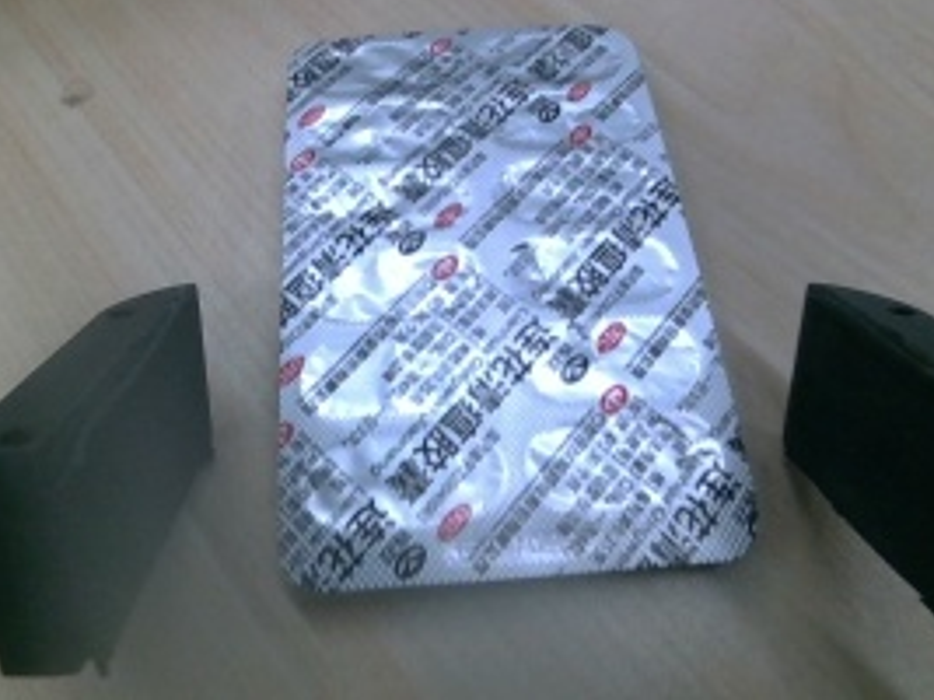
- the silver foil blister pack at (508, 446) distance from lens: 9.8 cm
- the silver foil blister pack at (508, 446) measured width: 5.9 cm
